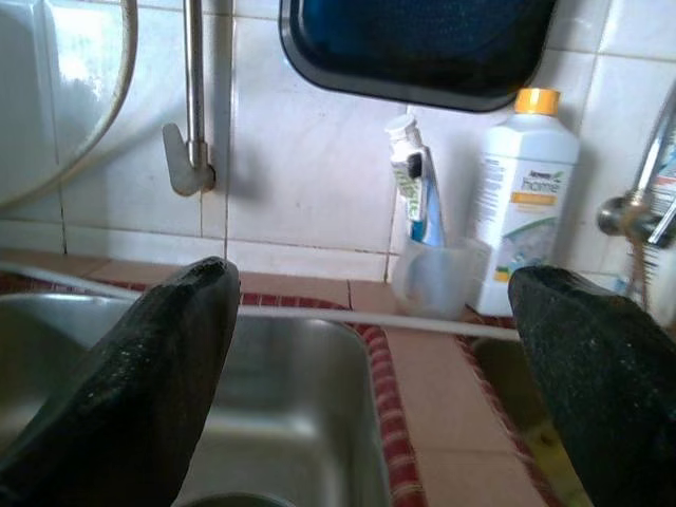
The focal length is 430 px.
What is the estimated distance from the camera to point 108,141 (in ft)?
1.53

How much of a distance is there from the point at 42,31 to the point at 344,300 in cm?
42.1

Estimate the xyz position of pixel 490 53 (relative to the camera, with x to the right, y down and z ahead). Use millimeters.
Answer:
(146, -185, 407)

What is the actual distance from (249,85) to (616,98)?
1.306ft

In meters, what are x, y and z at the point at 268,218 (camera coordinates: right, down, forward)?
(-0.081, -0.032, 0.492)

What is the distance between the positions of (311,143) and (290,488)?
0.35m

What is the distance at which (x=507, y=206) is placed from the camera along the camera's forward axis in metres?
0.41

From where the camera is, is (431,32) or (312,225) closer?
(431,32)

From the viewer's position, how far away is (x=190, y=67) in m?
0.42

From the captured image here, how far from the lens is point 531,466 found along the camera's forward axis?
0.815 feet

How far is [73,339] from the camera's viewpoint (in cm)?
43.0

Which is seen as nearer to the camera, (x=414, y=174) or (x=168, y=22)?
(x=414, y=174)

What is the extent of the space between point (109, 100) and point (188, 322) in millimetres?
477

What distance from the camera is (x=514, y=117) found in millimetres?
425

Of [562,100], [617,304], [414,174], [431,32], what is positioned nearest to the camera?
[617,304]

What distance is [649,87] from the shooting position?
1.507 ft

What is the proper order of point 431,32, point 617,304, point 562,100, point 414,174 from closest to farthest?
point 617,304, point 414,174, point 431,32, point 562,100

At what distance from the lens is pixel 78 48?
0.45 m

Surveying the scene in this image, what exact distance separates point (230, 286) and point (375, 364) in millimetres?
270

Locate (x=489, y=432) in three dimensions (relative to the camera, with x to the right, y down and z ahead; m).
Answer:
(0.097, 0.120, 0.273)

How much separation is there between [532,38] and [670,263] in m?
0.27

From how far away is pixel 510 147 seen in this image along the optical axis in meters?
0.41
